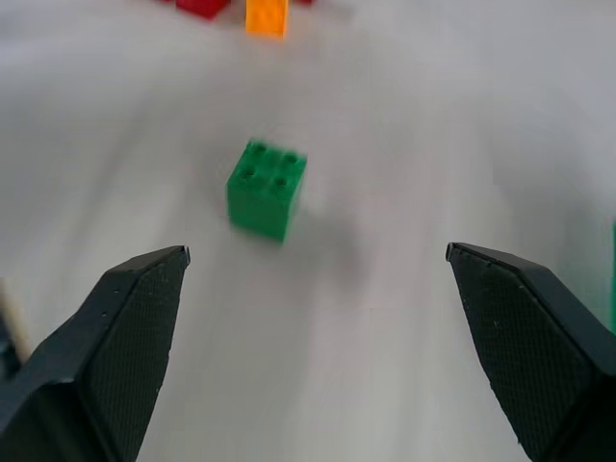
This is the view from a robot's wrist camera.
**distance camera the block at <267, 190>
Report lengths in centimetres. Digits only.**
17

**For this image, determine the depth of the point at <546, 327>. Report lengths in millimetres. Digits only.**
65

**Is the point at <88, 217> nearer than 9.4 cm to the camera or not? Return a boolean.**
false

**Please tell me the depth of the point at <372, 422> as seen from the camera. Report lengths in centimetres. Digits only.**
15

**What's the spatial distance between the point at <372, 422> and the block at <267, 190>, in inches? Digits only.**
4

